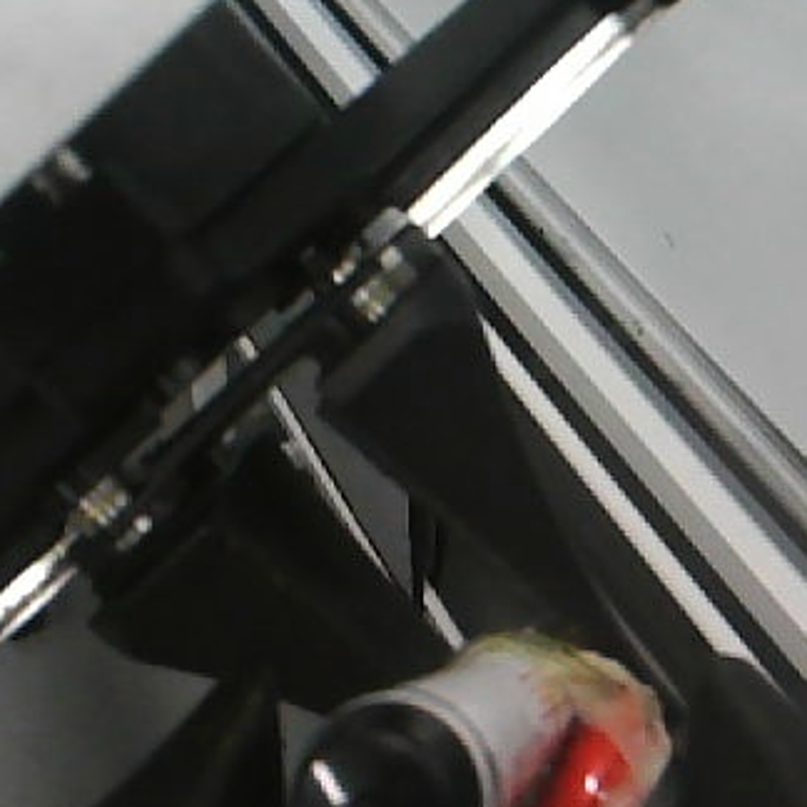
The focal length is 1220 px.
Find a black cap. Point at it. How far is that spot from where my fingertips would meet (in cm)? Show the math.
Where the fingertips would meet: at (507, 750), depth: about 11.7 cm
Black cap: at (387, 800), depth: about 9.1 cm
Ahead = object depth - fingertip depth = 9.1 - 11.7 = -2.6 cm
Right of the fingertips: about -0.9 cm
Down from the fingertips: about -0.3 cm
Total distance = sqrt(ahead^2 + right^2 + down^2) = sqrt((-2.6)^2 + (-0.9)^2 + (-0.3)^2) = 2.8 cm
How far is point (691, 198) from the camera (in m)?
0.370
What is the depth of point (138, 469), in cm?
15.4
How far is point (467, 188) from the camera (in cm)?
16.1
